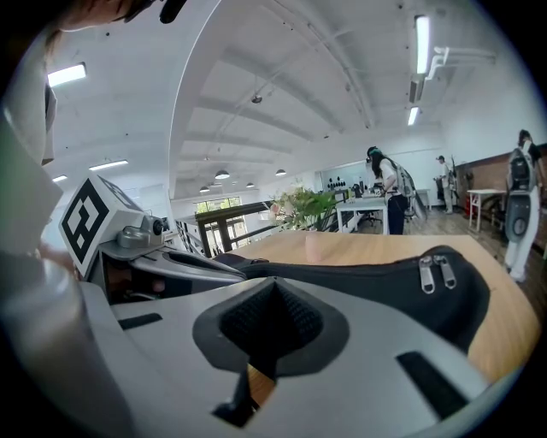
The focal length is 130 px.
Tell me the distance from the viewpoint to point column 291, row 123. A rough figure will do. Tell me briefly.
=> Roughly 4.2 m from the viewpoint.
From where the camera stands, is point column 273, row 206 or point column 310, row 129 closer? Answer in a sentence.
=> Pretty sure it's point column 273, row 206.
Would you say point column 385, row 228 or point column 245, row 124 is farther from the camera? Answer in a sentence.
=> Point column 245, row 124 is the more distant one.
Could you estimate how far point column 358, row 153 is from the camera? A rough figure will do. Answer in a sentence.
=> I'd estimate 4.5 m.
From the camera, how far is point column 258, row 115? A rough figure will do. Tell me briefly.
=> Roughly 3.5 m from the viewpoint.
